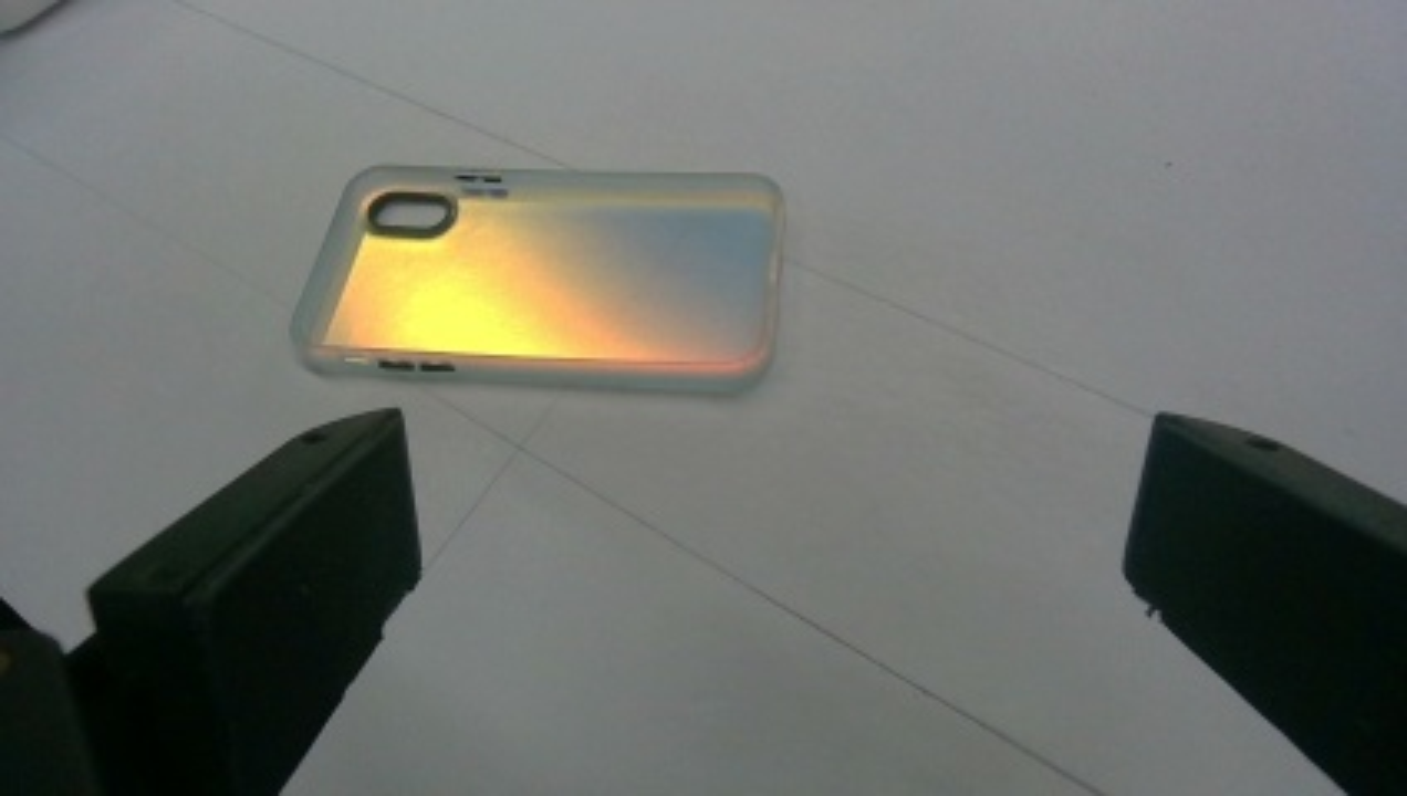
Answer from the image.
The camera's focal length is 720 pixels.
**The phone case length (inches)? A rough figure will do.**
Approximately 6 inches

